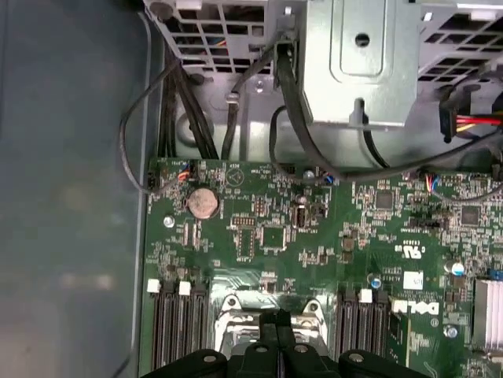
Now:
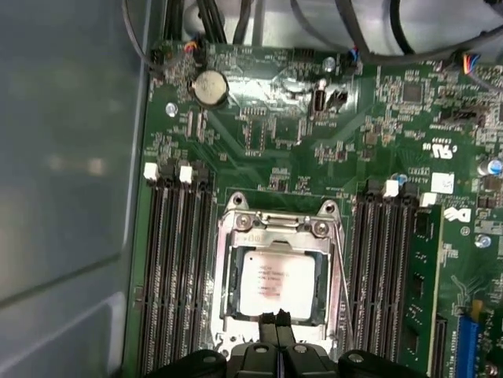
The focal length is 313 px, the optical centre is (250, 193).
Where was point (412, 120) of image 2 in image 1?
[384, 225]
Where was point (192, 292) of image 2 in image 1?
out of view
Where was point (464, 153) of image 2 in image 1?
[432, 253]
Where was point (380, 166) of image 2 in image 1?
[357, 267]
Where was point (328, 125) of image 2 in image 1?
[309, 232]
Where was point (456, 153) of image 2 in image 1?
[424, 253]
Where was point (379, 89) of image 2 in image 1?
[354, 198]
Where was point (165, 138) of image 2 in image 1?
[164, 247]
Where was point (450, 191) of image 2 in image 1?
[420, 287]
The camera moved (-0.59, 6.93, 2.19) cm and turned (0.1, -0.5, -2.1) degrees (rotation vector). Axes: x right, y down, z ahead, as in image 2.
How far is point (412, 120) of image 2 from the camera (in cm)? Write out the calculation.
Match in image 1: (384, 225)
Lens distortion: small
With the camera's turn undone = (384, 225) rotated by (-0.1, 0.5, 2.1) degrees = (386, 231)
Parallax in y = 231 - 120 = 111 px
Pixels from centre = 231 - 193 = 38 px
Depth = (focal length · move down - pixels from centre · move ahead) / parallax = (313 · 6.93 - 38 · 2.19) / 111 = (2169.09 - 83.22) / 111 = 2085.87 / 111 = 18.8 cm
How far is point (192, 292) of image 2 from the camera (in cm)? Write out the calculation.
Match in image 1: out of view, so can't triangulate
Depth ≈ 19.0 cm
